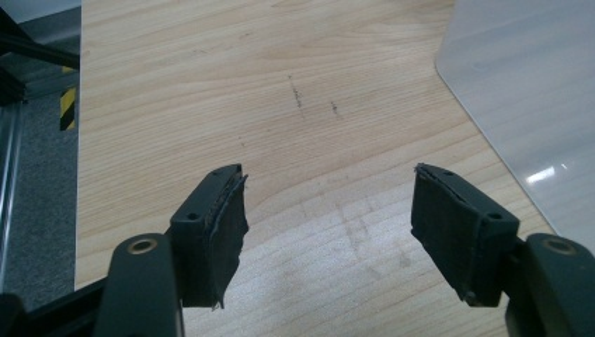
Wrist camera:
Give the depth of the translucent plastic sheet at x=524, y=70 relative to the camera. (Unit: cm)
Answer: About 17.1 cm.
